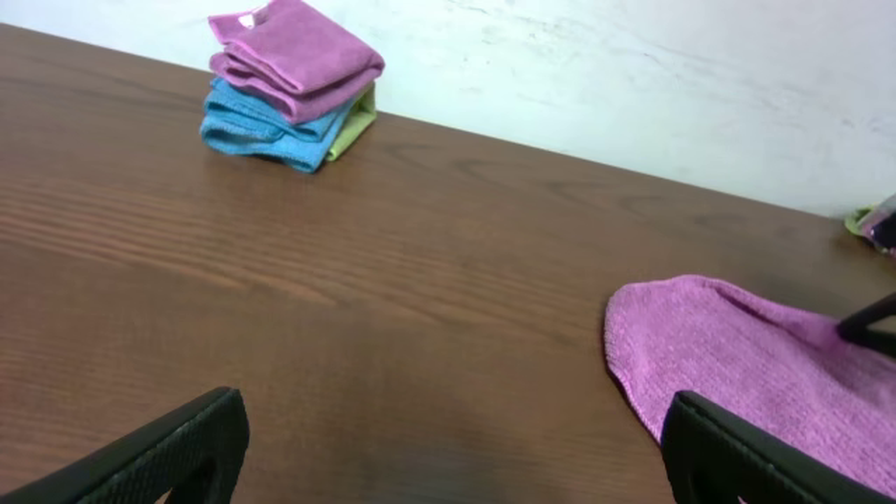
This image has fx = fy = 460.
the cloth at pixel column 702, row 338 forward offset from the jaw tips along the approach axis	24.4 cm.
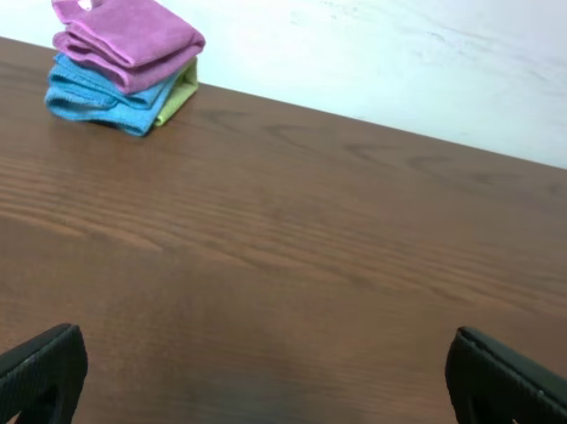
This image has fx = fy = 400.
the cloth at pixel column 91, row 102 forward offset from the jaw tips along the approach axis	35.5 cm.
